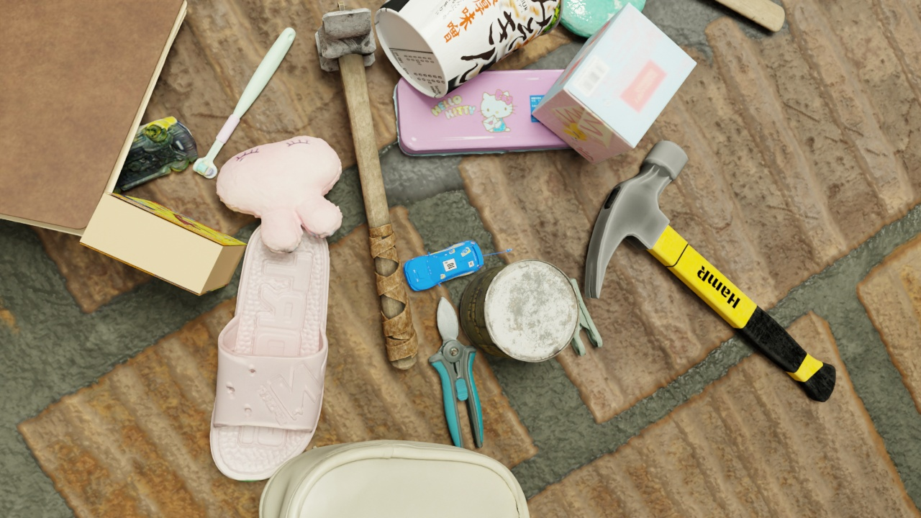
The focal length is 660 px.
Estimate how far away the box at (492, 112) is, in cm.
62.4
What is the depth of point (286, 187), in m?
0.544
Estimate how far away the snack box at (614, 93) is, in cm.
57.3
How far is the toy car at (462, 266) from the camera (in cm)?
60.5
